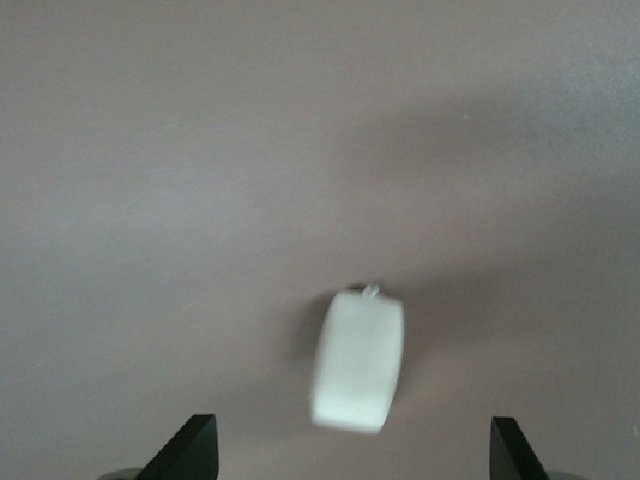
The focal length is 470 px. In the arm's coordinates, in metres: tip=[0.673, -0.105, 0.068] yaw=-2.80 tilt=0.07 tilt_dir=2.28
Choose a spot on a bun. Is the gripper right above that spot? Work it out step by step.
Bun: at (357, 360)
Where the gripper would land: (357, 391)
Offset right in the picture ≈ 0.001 m
Offset up in the picture ≈ 0.014 m
Picture right, in the arm's axes = (cos(yaw), sin(yaw)) = (cos(-2.80), sin(-2.80)) = (-0.942, -0.335)
Picture up, in the arm's axes = (-sin(yaw), cos(yaw)) = (0.335, -0.942)
Move = offset right * picture right + offset up * picture up = 0.001 * (-0.942, -0.335) + 0.014 * (0.335, -0.942) = (0.004, -0.014) m
New position = tip + move = (0.673, -0.105) + (0.004, -0.014) = (0.677, -0.119) m
Distance to move = sqrt(0.004^2 + (-0.014)^2) = 0.015 m
Lined up (within 0.02 m)? 0.015 < 0.02, so yes
